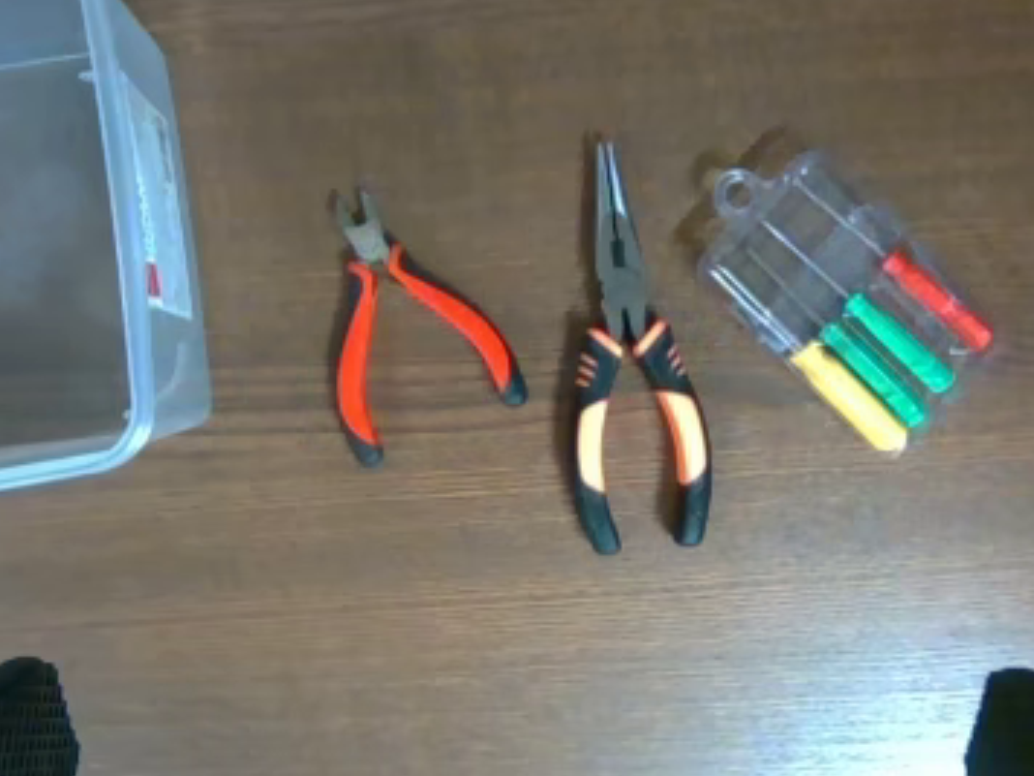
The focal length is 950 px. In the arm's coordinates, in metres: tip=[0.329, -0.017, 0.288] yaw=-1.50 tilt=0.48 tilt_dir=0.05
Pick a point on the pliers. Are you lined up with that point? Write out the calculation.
Pliers: pixel (376, 248)
Where the gripper would land: (515, 485)
Offset right in the image ≈ -0.057 m
Offset up in the image ≈ 0.097 m
Image right, in the arm's axes = (cos(yaw), sin(yaw)) = (cos(-1.50), sin(-1.50)) = (0.071, -0.997)
Image up, in the arm's axes = (-sin(yaw), cos(yaw)) = (0.997, 0.071)
Move = offset right × image right + offset up × image up = -0.057 × (0.071, -0.997) + 0.097 × (0.997, 0.071) = (0.093, 0.064) m
New position = tip + move = (0.329, -0.017) + (0.093, 0.064) = (0.422, 0.047) m
Length of the move = √(0.093² + 0.064²) = 0.113 m
Lined up (within 0.02 m)? 0.113 ≥ 0.02, so no
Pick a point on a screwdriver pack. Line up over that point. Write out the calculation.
Screwdriver pack: pixel (835, 286)
Where the gripper would land: (515, 485)
Offset right in the image ≈ 0.133 m
Offset up in the image ≈ 0.083 m
Image right, in the arm's axes = (cos(yaw), sin(yaw)) = (cos(-1.50), sin(-1.50)) = (0.071, -0.997)
Image up, in the arm's axes = (-sin(yaw), cos(yaw)) = (0.997, 0.071)
Move = offset right × image right + offset up × image up = 0.133 × (0.071, -0.997) + 0.083 × (0.997, 0.071) = (0.092, -0.127) m
New position = tip + move = (0.329, -0.017) + (0.092, -0.127) = (0.421, -0.144) m
Length of the move = √(0.092² + (-0.127)²) = 0.157 m
Already lined up (within 0.02 m)? 0.157 ≥ 0.02, so no
